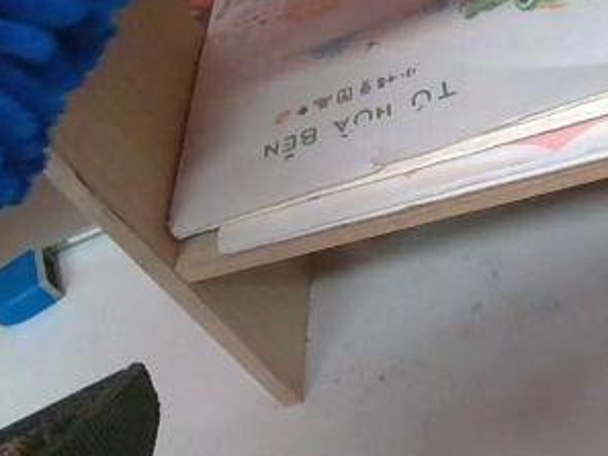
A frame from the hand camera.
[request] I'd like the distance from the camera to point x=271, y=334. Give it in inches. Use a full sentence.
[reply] The range from the camera to point x=271, y=334 is 16.6 in.
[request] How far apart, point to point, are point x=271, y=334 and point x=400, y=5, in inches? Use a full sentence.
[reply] Taking depth into account, point x=271, y=334 and point x=400, y=5 are 6.8 in apart.
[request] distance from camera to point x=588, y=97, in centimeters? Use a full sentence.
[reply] In camera coordinates, point x=588, y=97 has a depth of 28.7 cm.
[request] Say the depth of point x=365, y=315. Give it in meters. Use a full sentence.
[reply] The estimated depth of point x=365, y=315 from the camera is 0.451 m.
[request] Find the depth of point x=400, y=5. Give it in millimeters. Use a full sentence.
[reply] The distance between the lens and point x=400, y=5 is 371 mm.
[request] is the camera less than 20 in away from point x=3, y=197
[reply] yes
